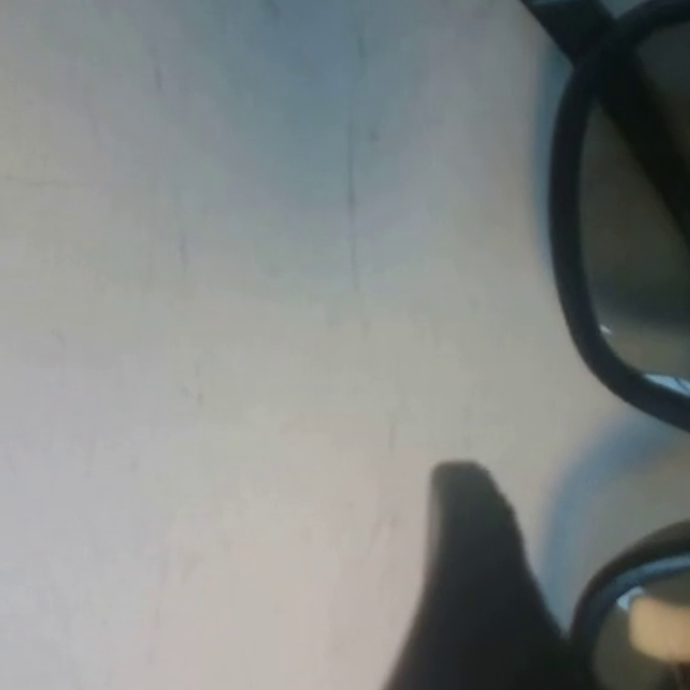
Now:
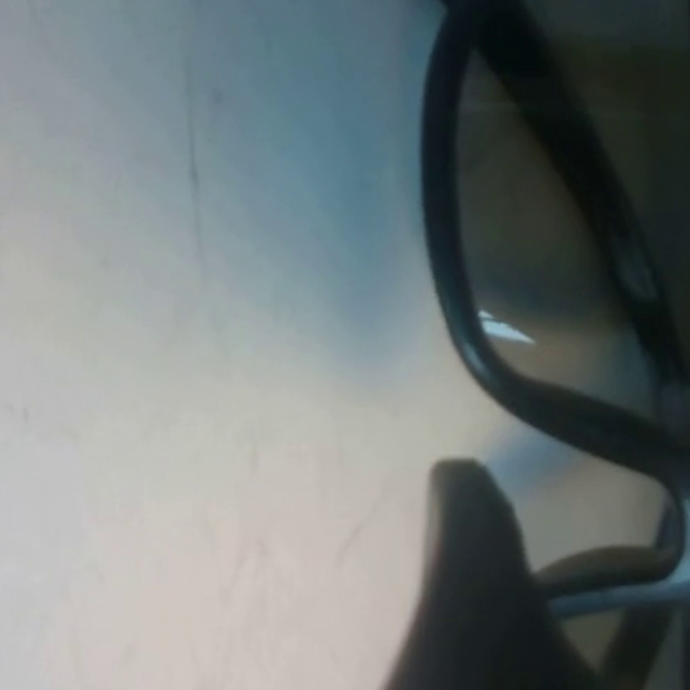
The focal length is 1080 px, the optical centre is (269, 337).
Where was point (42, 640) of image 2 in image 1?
[200, 597]
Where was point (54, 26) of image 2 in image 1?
[243, 78]
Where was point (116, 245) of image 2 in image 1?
[281, 261]
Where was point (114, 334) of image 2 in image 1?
[275, 336]
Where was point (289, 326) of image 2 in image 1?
[423, 333]
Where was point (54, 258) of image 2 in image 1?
[230, 271]
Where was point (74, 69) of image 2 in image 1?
[257, 114]
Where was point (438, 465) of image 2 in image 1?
on the gripper
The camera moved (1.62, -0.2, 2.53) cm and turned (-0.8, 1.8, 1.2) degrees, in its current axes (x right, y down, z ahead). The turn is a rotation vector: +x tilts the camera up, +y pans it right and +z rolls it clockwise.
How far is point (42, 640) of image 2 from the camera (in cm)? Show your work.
In image 1: (200, 597)
Lens distortion: small
Without the rotation = (200, 597) rotated by (0.8, -1.8, -1.2) degrees = (171, 583)
Disparity in x = 171 - 42 = 129 px
Pixels from centre = 171 - 269 = -98 px
Depth = (focal length * move right - pixels from centre * move ahead) / disparity = (1080 * 1.62 - (-98) * 2.53) / 129 = (1749.6 - (-247.94)) / 129 = 1997.54 / 129 = 15.5 cm
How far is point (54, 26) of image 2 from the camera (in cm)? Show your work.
In image 1: (243, 78)
Lens distortion: small
Without the rotation = (243, 78) rotated by (0.8, -1.8, -1.2) degrees = (203, 63)
Disparity in x = 203 - 54 = 149 px
Pixels from centre = 203 - 269 = -66 px
Depth = (focal length * move right - pixels from centre * move ahead) / disparity = (1080 * 1.62 - (-66) * 2.53) / 149 = (1749.6 - (-166.98)) / 149 = 1916.58 / 149 = 12.9 cm
